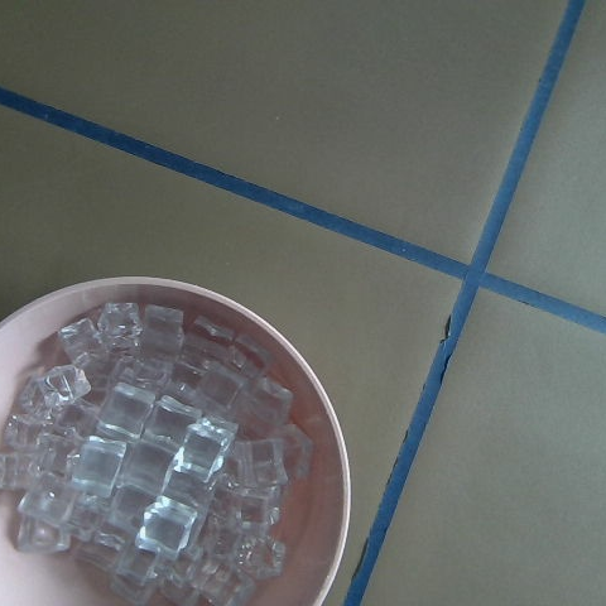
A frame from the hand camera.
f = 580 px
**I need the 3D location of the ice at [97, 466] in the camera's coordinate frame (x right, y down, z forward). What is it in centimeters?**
(-9.7, 8.9, 31.6)

